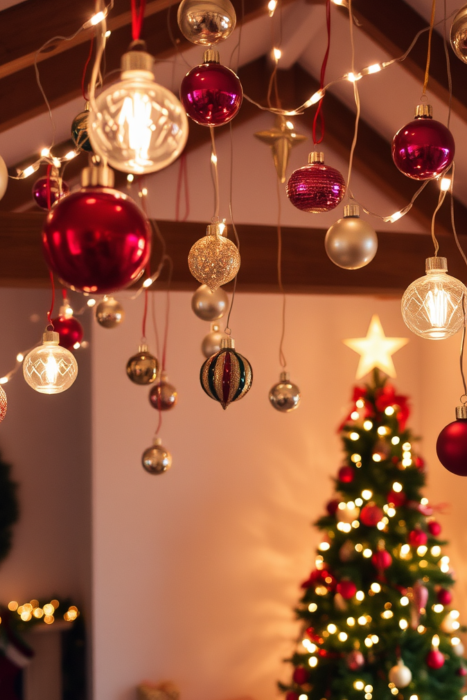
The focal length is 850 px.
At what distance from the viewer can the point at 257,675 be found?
4.44 meters

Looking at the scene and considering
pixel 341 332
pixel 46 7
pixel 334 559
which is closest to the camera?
pixel 46 7

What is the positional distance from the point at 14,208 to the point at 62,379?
8.01 feet

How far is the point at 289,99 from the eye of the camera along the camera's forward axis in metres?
4.42

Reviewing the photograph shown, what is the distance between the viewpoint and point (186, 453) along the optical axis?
4.40 metres

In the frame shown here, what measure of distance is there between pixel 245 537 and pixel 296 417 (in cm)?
70

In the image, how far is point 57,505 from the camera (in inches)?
186

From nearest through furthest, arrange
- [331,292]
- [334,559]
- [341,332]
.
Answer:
[331,292] < [334,559] < [341,332]

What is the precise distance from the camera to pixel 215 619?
4.39m

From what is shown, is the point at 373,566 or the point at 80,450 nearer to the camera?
the point at 373,566

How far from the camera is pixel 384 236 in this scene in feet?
10.6

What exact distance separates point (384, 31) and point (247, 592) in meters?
2.78

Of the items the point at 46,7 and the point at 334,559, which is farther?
the point at 334,559

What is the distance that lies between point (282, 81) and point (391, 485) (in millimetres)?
2097

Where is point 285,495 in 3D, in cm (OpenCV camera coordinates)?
(28, 78, 454)

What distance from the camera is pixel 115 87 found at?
965 mm

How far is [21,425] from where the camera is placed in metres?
4.68

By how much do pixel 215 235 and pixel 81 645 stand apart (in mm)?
3276

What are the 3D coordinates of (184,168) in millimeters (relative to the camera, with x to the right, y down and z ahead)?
(-250, -928, 4464)

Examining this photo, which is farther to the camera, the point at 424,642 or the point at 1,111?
the point at 424,642

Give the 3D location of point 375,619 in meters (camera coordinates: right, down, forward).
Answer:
(0.61, 1.15, 3.55)

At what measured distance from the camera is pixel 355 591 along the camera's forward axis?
3.55 meters

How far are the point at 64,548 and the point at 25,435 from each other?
0.66 metres
